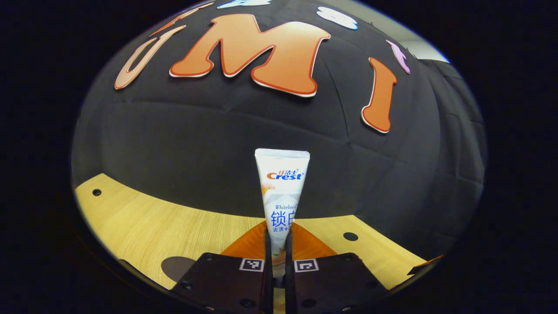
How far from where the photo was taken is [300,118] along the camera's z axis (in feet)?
1.07

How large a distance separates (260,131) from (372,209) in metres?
0.69

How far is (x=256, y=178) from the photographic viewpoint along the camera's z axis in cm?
35.2

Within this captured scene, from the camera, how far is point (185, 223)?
286mm

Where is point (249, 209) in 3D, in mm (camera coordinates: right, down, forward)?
(-84, 167, 385)

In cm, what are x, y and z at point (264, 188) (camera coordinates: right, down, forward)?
(-0.9, 2.2, 9.3)

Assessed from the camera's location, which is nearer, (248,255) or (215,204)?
(248,255)

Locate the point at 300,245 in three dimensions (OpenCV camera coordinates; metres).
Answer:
(0.018, 0.079, 0.092)

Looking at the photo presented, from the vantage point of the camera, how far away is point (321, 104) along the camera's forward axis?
0.33 m

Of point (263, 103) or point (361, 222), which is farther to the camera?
point (361, 222)

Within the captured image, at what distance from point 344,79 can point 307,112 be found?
18.4cm

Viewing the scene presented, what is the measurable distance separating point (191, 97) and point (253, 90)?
0.15 metres

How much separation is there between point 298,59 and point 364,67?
261 mm

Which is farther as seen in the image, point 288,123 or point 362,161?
point 362,161

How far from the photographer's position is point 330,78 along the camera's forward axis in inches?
11.99

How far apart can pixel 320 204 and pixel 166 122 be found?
21.13 inches

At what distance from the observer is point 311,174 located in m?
0.39

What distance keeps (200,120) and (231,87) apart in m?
0.11

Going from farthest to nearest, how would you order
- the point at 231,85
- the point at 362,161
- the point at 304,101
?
the point at 362,161 > the point at 304,101 > the point at 231,85

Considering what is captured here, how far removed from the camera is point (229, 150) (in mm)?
313

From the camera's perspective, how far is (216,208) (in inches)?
14.10

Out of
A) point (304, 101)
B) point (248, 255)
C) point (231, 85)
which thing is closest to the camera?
point (248, 255)

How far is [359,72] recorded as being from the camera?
31.1cm
